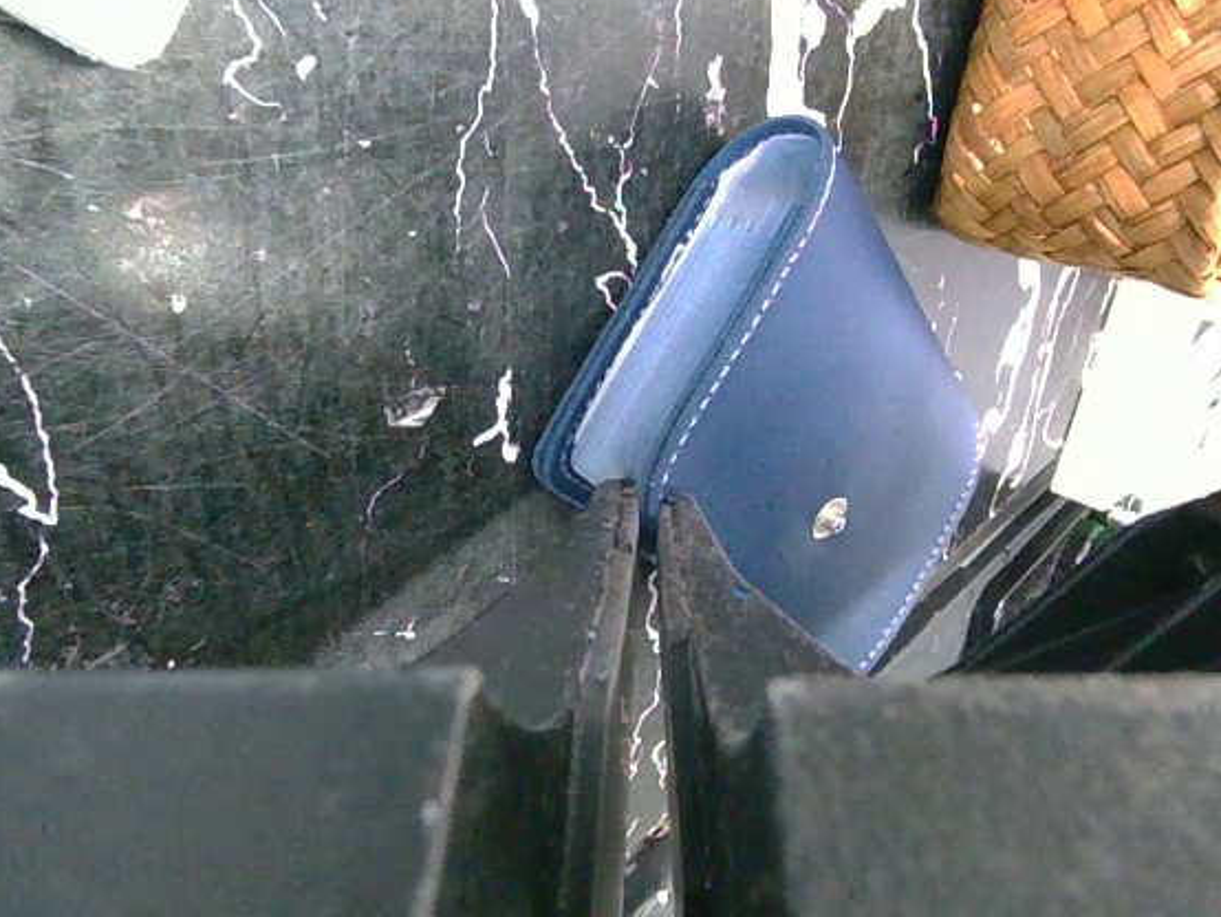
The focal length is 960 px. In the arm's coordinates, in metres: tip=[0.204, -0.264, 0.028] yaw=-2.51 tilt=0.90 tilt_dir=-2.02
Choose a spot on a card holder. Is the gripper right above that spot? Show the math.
Card holder: pixel (834, 397)
Going straight down, the gripper lands at: (558, 465)
Gap right in the image ~ 0.036 m
Gap up in the image ~ 0.010 m
Image right, in the arm's axes = (cos(yaw), sin(yaw)) = (cos(-2.51), sin(-2.51)) = (-0.807, -0.590)
Image up, in the arm's axes = (-sin(yaw), cos(yaw)) = (0.590, -0.807)
Move = gap right * image right + gap up * image up = 0.036 * (-0.807, -0.590) + 0.010 * (0.590, -0.807) = (-0.023, -0.029) m
New position = tip + move = (0.204, -0.264) + (-0.023, -0.029) = (0.181, -0.293) m
Length of the move = sqrt((-0.023)**2 + (-0.029)**2) = 0.037 m
Lined up (within 0.02 m)? 0.037 >= 0.02, so no
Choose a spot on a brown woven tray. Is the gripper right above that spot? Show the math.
Brown woven tray: pixel (1151, 56)
Going straight down, the gripper lands at: (558, 465)
Gap right in the image ~ 0.124 m
Gap up in the image ~ 0.056 m
Image right, in the arm's axes = (cos(yaw), sin(yaw)) = (cos(-2.51), sin(-2.51)) = (-0.807, -0.590)
Image up, in the arm's axes = (-sin(yaw), cos(yaw)) = (0.590, -0.807)
Move = gap right * image right + gap up * image up = 0.124 * (-0.807, -0.590) + 0.056 * (0.590, -0.807) = (-0.067, -0.118) m
New position = tip + move = (0.204, -0.264) + (-0.067, -0.118) = (0.137, -0.382) m
Length of the move = sqrt((-0.067)**2 + (-0.118)**2) = 0.136 m
Lined up (within 0.02 m)? 0.136 >= 0.02, so no
